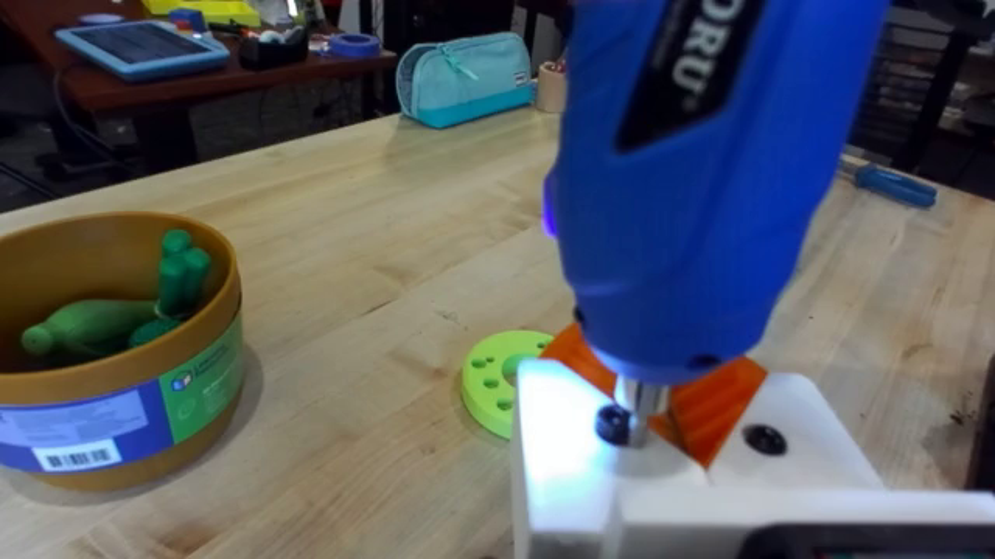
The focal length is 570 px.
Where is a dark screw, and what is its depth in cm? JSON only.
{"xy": [613, 423], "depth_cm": 11.9}
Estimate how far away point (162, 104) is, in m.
1.057
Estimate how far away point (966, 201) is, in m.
0.686
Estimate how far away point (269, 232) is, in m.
0.498
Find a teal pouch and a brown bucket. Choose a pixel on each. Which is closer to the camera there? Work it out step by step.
Teal pouch: at (465, 78), depth ~ 75.2 cm
Brown bucket: at (94, 420), depth ~ 25.6 cm
Depths: 25.6 < 75.2
Closer: brown bucket
